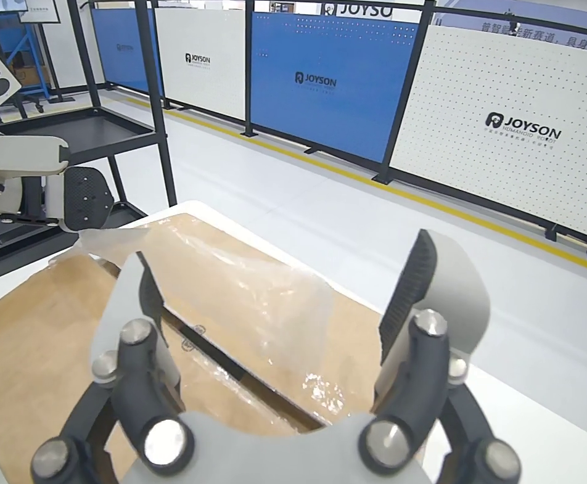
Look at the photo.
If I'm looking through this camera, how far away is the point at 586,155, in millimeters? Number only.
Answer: 1624
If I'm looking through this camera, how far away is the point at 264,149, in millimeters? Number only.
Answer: 2692
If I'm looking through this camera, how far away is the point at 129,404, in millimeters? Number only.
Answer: 65
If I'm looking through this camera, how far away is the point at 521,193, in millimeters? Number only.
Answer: 1924
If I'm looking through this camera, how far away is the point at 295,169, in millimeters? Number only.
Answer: 2378
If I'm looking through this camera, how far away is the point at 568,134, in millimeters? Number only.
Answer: 1635
